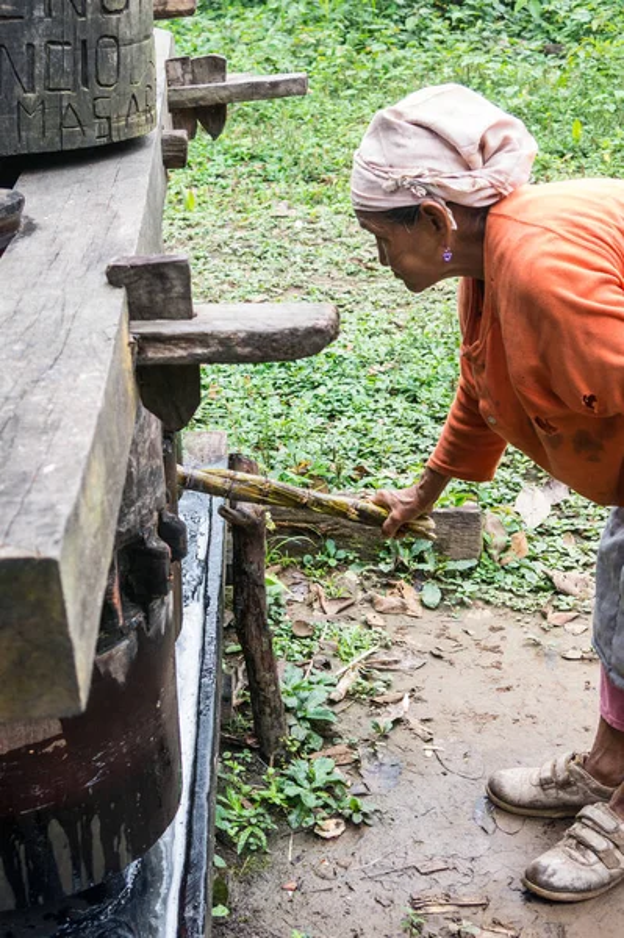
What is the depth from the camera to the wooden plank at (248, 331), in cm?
200.6
